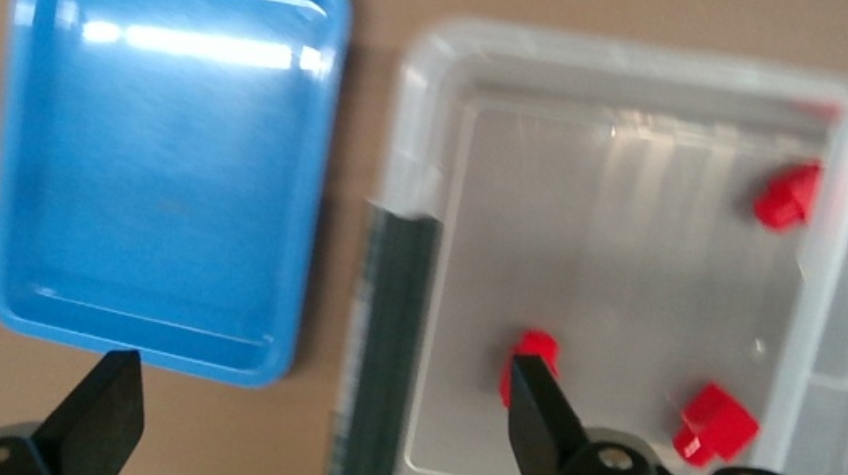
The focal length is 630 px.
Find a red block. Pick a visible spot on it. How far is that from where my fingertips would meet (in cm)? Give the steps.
Where the fingertips would meet: at (325, 389), depth ~ 16.4 cm
Red block: at (719, 427), depth ~ 44.8 cm
Ahead = object depth - fingertip depth = 44.8 - 16.4 = 28.4 cm
Right of the fingertips ~ 26.7 cm
Down from the fingertips ~ 13.6 cm
Total distance = sqrt(ahead**2 + right**2 + down**2) = sqrt(28.4**2 + 26.7**2 + 13.6**2) = 41.3 cm
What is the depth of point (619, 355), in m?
0.483
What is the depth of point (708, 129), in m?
0.454
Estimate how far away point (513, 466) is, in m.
0.501
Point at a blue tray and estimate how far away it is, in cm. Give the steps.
Position in the image: (174, 70)
Opposite edges: (1, 127), (321, 181)
Size in the image = sqrt((321 - 1)**2 + (181 - 127)**2) = 325 px
Physical size ~ 26.3 cm
Depth = focal length * physical size / size in the image = 630 * 26.3 / 325 = 51.0 cm
